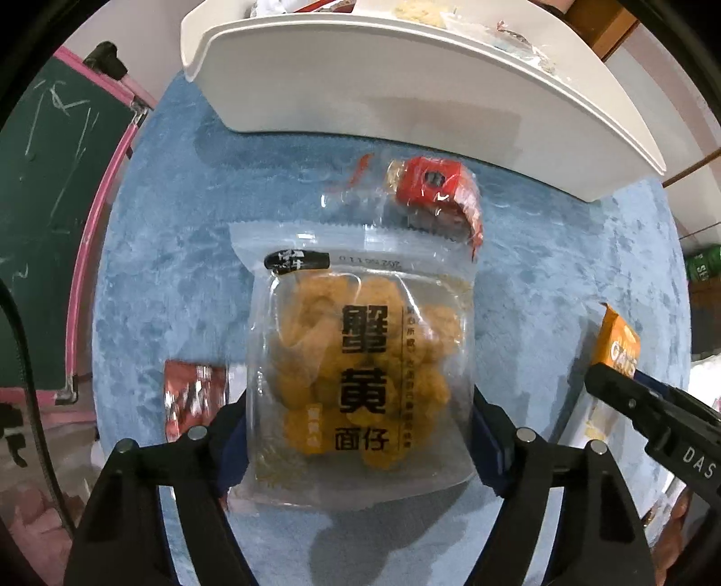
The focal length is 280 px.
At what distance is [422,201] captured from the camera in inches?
4.04

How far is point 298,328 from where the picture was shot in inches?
3.71

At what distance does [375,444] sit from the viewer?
85 millimetres

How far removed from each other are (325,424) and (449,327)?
0.185 feet

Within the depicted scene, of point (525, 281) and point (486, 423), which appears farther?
point (525, 281)

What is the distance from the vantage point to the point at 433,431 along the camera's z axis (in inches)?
3.47

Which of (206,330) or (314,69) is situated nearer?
(314,69)

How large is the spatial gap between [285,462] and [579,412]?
18.9cm

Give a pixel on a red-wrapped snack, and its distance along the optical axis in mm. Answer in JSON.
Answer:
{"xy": [432, 189], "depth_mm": 99}

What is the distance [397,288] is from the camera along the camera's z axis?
0.325ft

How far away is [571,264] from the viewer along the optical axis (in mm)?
149

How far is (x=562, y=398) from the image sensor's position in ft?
0.45

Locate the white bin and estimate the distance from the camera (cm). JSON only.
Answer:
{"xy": [405, 90], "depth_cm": 9.6}

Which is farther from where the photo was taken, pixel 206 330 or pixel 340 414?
pixel 206 330

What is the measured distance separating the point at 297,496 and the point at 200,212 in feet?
0.49

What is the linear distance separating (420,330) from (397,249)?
0.03m

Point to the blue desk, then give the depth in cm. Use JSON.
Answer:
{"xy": [563, 280], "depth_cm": 14.7}

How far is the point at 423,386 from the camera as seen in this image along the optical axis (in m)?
0.09

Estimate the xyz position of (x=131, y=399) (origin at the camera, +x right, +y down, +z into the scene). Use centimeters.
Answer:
(-13.4, 5.6, 11.7)

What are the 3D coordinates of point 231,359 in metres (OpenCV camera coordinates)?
(-0.063, 0.027, 0.126)
